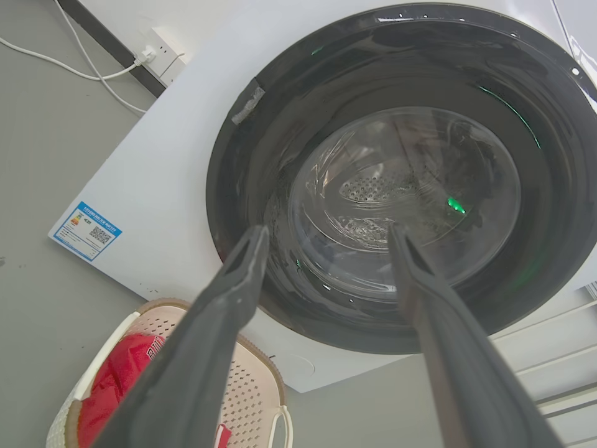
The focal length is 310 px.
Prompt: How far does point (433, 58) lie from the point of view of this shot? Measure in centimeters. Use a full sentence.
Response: Along the camera's viewing axis, point (433, 58) is 27.2 cm out.

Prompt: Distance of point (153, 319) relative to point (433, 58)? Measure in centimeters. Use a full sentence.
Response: The vector from point (433, 58) to point (153, 319) has a length of 52.4 cm.

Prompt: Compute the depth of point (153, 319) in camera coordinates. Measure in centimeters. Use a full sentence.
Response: The distance between the lens and point (153, 319) is 50.6 cm.

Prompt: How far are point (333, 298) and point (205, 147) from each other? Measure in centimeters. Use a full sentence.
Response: The actual distance between point (333, 298) and point (205, 147) is close to 28.7 cm.

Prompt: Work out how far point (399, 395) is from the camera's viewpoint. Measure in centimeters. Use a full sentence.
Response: Seen from the camera, point (399, 395) lies at a depth of 104.1 cm.

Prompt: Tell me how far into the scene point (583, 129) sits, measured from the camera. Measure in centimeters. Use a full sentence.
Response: Seen from the camera, point (583, 129) lies at a depth of 27.7 cm.

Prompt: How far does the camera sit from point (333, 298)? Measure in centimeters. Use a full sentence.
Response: The range from the camera to point (333, 298) is 48.1 cm.

